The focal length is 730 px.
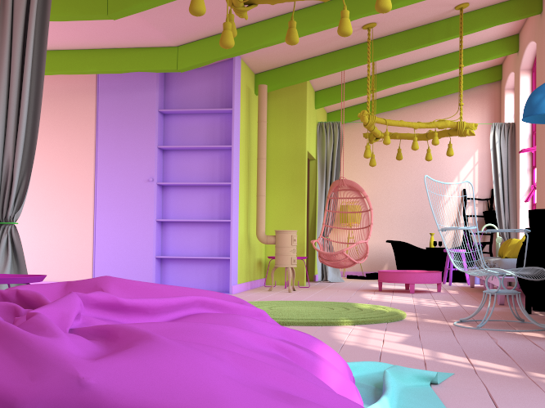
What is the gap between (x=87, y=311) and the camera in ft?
7.21

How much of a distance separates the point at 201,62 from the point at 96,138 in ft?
6.43

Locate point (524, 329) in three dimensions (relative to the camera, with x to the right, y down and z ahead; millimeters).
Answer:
(1975, 979, 5602)

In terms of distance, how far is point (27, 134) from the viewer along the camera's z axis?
191 inches

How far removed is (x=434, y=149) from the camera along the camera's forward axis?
46.2 ft

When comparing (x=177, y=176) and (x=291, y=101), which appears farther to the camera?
(x=291, y=101)

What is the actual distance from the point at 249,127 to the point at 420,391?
7.24m

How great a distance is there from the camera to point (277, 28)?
27.4ft

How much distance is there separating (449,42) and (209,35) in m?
4.52

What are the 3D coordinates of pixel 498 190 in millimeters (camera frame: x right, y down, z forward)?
(3798, -234, 12079)

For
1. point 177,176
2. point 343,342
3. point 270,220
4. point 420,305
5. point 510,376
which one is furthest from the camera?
point 270,220

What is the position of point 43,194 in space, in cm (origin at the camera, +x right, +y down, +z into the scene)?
(-299, -13, 961)

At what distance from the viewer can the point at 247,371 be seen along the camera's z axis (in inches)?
74.3

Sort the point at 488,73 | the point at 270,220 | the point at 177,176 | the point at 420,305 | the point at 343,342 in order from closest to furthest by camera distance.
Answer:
1. the point at 343,342
2. the point at 420,305
3. the point at 177,176
4. the point at 270,220
5. the point at 488,73

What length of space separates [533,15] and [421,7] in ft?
5.85

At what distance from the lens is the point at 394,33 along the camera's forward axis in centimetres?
1013

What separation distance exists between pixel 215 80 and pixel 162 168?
1.34 metres

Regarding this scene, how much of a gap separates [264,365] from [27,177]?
10.9 feet

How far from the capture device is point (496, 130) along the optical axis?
1208 cm

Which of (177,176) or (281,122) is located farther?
(281,122)

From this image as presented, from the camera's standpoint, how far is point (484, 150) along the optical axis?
13919 millimetres

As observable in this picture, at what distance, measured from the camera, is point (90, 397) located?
1.53 meters

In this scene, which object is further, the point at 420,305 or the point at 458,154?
the point at 458,154
